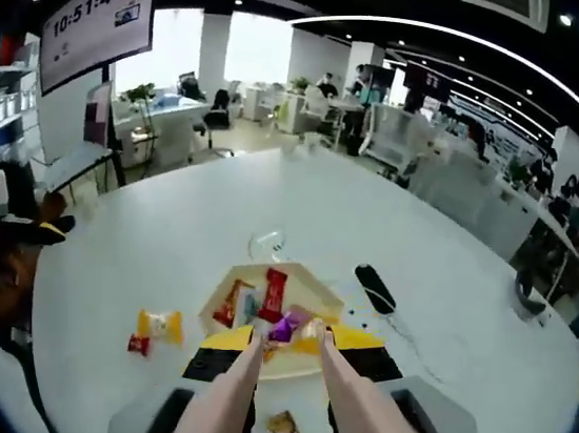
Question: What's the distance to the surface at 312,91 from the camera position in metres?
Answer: 2.9 metres.

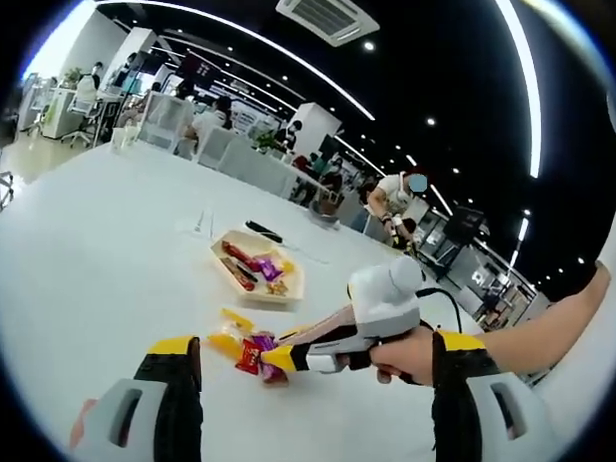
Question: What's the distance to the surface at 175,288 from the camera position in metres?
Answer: 0.3 metres.

